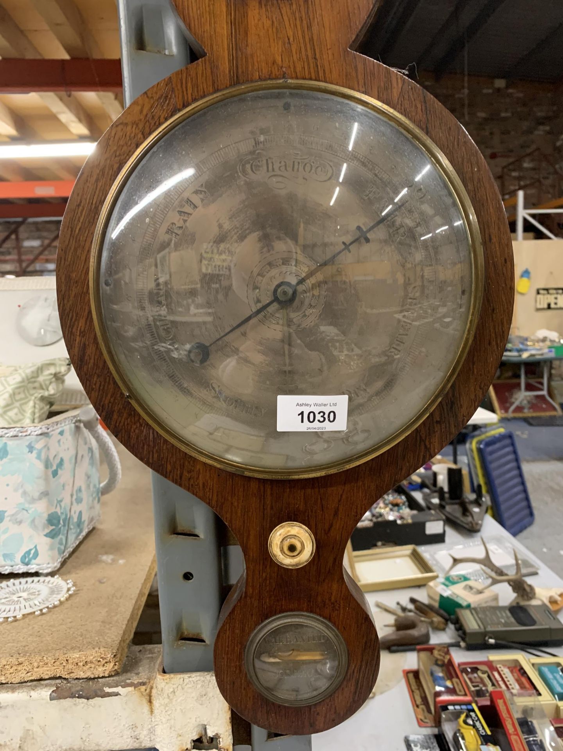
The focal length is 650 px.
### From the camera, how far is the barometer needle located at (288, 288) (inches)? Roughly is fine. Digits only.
13

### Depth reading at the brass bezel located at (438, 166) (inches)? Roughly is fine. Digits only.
13

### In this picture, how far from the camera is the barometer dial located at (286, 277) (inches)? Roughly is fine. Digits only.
13

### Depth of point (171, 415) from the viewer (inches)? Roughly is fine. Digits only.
14

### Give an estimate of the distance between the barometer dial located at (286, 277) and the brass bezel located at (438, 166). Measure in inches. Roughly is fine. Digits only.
4

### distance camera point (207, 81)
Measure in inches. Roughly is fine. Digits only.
13

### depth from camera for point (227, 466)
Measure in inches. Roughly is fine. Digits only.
14

